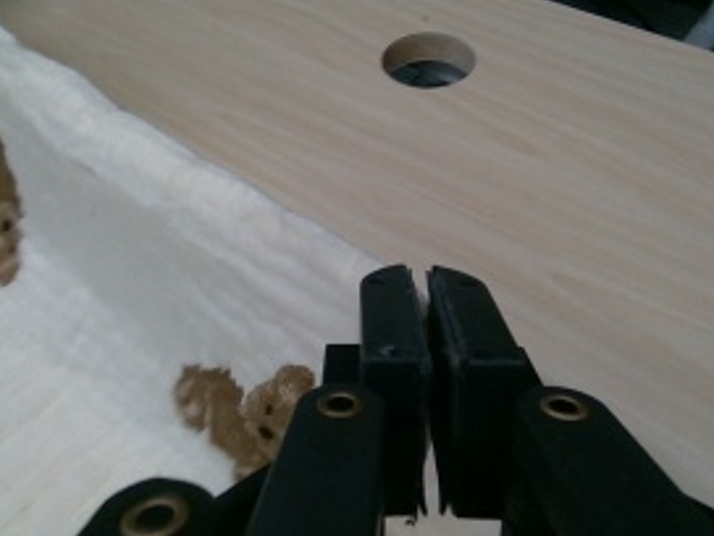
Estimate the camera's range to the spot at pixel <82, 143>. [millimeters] 164 mm.
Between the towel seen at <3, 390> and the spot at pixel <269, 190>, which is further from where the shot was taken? The spot at pixel <269, 190>.
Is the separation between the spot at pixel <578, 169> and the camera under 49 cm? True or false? True.
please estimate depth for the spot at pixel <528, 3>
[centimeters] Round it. 33 cm.
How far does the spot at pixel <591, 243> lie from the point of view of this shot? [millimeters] 224 mm.
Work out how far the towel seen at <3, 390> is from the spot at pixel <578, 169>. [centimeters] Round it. 24 cm.
